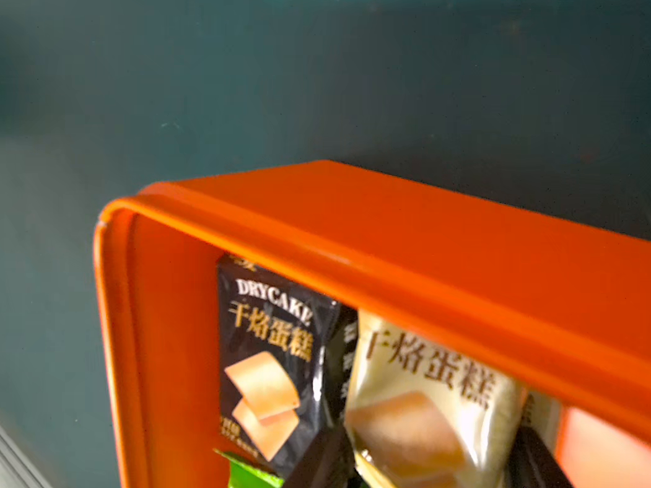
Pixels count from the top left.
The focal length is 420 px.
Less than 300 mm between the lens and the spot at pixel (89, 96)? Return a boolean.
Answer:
true
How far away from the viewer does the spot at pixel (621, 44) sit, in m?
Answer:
0.076
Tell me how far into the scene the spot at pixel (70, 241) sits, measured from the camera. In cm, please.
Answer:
29.1
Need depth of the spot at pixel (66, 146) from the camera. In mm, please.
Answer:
267
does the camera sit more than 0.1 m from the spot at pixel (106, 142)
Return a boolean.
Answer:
true
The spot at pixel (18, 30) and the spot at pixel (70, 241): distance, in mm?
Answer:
118
